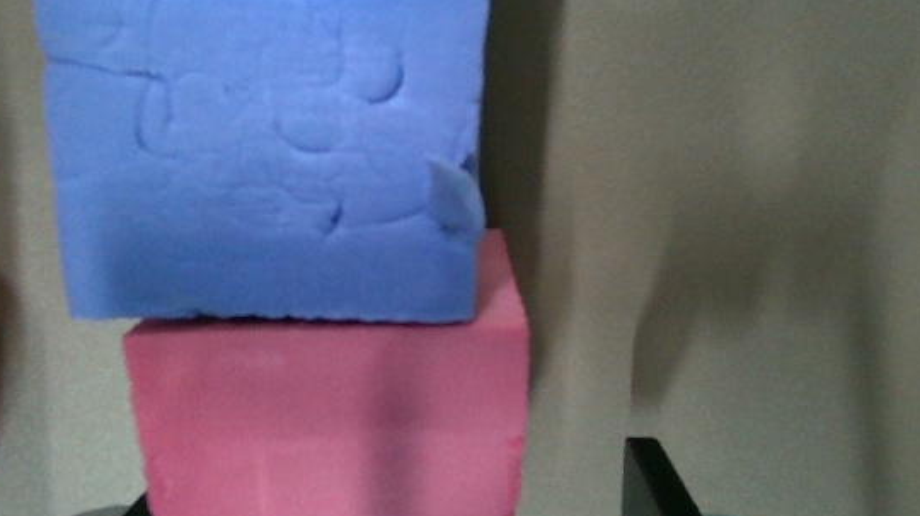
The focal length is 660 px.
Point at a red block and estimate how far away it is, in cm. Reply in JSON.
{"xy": [333, 453], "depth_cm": 9.9}
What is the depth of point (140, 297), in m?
0.092
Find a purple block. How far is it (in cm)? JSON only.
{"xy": [264, 96], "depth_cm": 8.7}
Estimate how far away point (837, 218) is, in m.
0.153
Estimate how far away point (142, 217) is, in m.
0.090
